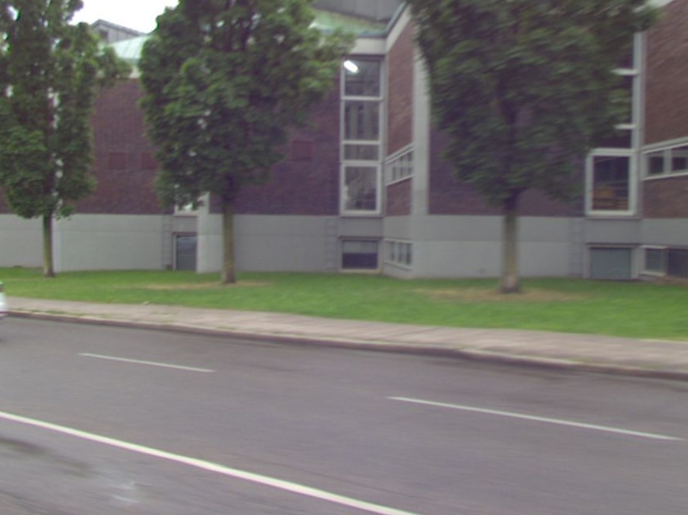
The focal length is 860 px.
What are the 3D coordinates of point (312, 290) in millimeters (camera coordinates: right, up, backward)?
(-886, -869, -23738)

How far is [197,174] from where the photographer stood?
982 inches

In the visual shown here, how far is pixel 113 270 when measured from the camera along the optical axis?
3926cm

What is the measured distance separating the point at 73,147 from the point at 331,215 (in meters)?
9.97

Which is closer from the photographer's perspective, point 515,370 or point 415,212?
point 515,370

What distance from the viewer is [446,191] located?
26056mm

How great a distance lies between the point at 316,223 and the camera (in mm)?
32892

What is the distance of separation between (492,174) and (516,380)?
9438 millimetres

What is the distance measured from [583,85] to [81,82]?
22836 mm

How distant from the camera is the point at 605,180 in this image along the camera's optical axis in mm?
31965

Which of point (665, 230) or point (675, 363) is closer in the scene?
point (675, 363)

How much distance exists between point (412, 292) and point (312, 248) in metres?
11.0

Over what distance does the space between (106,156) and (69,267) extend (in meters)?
5.20

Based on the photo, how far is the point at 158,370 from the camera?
36.9 feet

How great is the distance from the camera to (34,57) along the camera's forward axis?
102 ft

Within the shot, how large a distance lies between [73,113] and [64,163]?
192 cm

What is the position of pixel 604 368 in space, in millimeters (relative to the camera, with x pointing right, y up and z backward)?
(3290, -1363, -10931)

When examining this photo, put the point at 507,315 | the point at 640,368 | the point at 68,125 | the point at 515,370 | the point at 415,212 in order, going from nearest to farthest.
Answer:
the point at 640,368 < the point at 515,370 < the point at 507,315 < the point at 415,212 < the point at 68,125

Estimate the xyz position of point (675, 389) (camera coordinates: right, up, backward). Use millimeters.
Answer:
(3844, -1489, -10078)

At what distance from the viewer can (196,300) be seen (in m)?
22.4

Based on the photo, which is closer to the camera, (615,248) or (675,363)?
(675,363)

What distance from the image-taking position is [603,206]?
27.1 metres

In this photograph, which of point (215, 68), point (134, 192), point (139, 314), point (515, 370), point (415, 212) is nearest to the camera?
point (515, 370)
